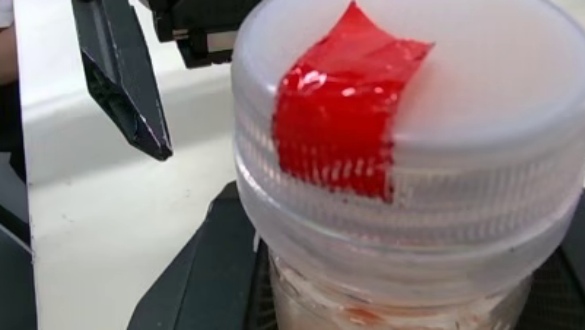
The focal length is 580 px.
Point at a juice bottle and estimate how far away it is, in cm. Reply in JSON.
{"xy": [374, 212], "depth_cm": 5.4}
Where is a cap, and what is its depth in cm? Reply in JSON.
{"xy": [474, 228], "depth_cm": 5.5}
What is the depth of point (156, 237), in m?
0.29
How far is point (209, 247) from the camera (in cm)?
6.7
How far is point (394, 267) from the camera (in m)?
0.06
